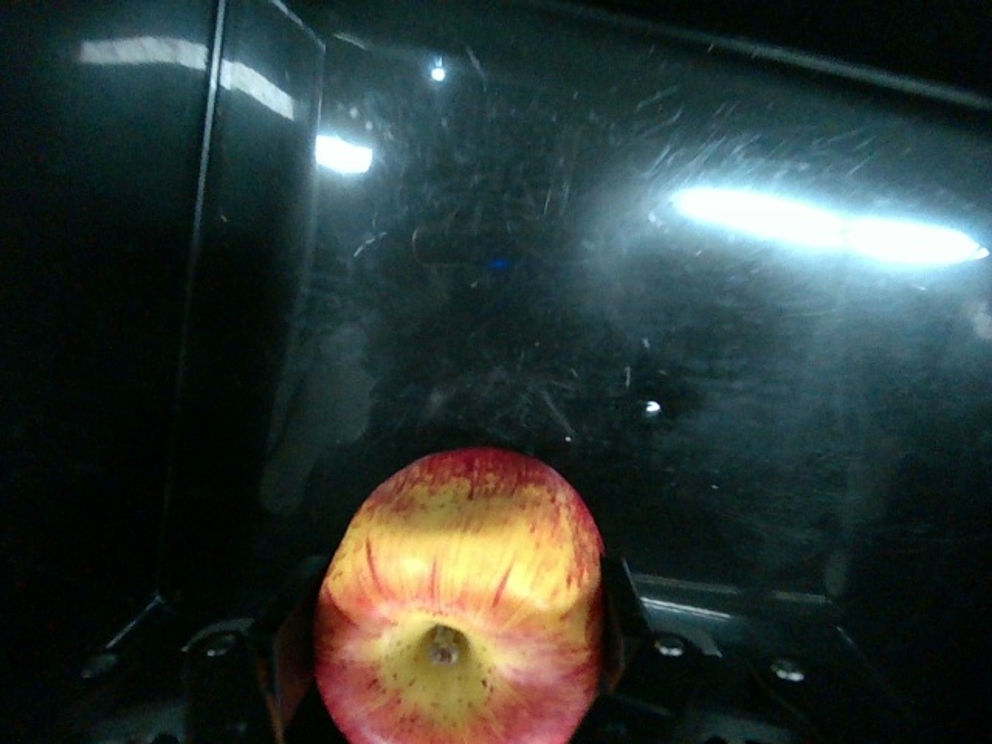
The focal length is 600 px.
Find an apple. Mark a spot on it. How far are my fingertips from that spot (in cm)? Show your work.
Where the fingertips would meet: at (463, 605), depth ≈ 16.4 cm
Apple: at (459, 619), depth ≈ 12.0 cm
Forward = object depth - fingertip depth = 12.0 - 16.4 = -4.4 cm
Right of the fingertips ≈ 0.2 cm
Down from the fingertips ≈ -1.4 cm
Distance = sqrt(forward^2 + right^2 + down^2) = sqrt((-4.4)^2 + 0.2^2 + (-1.4)^2) = 4.6 cm
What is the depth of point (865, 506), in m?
0.192
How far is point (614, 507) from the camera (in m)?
0.196
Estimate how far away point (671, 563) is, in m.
0.199
